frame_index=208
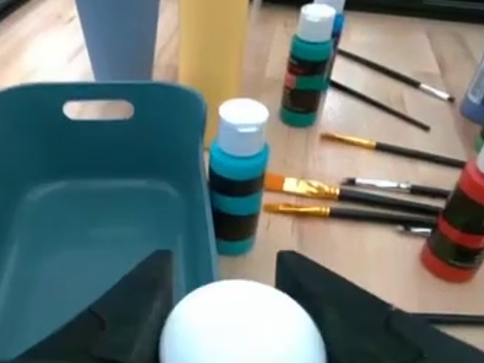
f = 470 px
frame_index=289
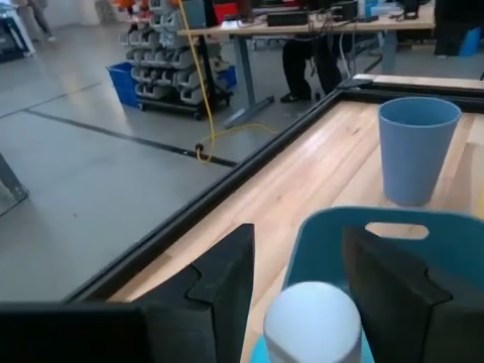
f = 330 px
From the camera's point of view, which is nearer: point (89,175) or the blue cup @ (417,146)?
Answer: The blue cup @ (417,146).
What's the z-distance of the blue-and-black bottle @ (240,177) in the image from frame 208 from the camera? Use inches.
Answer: 10 in.
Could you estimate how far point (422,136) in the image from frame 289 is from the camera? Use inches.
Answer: 12 in.
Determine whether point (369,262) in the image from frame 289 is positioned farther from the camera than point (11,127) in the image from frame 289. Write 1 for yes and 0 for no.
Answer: 0
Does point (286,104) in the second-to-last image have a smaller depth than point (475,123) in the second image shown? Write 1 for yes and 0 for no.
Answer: 1
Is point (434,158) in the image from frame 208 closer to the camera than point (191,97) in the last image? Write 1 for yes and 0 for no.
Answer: 1
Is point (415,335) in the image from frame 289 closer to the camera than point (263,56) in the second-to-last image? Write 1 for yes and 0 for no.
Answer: 1
